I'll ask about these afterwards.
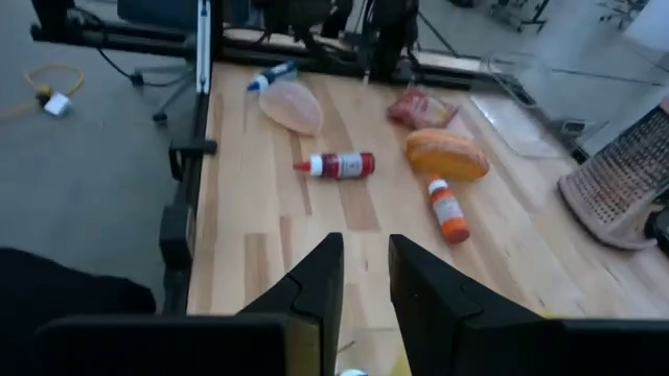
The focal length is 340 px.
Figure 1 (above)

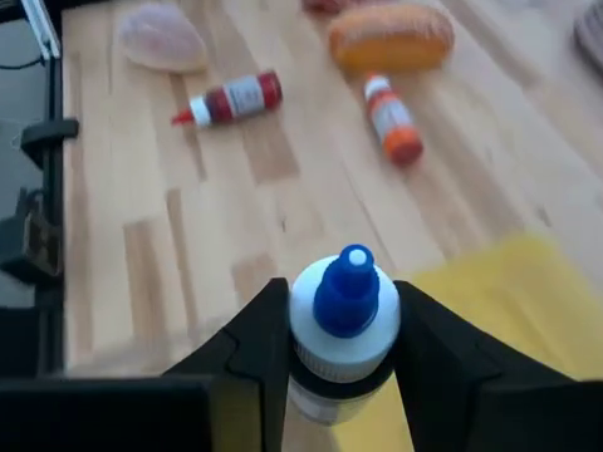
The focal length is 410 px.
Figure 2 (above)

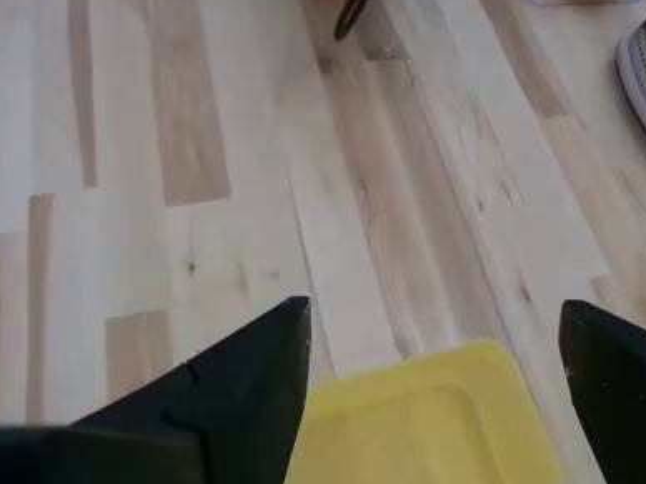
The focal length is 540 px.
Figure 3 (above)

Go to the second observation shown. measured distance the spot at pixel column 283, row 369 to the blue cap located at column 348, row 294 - 20mm
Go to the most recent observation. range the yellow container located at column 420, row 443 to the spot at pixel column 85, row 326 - 219mm
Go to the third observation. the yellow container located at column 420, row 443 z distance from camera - 329mm
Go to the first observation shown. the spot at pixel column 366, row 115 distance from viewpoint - 641mm
